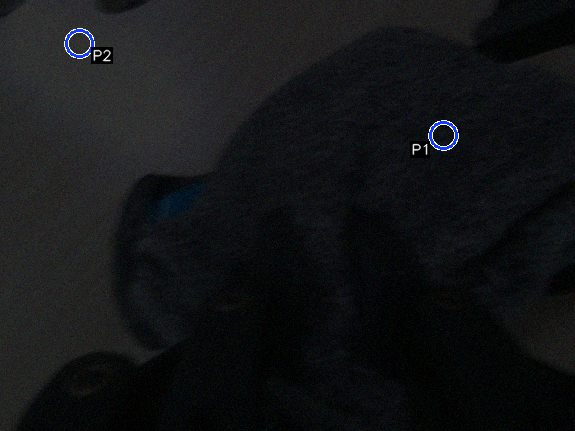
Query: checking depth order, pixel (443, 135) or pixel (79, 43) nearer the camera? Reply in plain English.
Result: Of pixel (443, 135) and pixel (79, 43), the one in front from the camera's view is pixel (443, 135).
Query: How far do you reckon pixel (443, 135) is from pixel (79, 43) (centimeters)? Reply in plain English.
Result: The 3D distance between pixel (443, 135) and pixel (79, 43) comes to 26.7 cm.
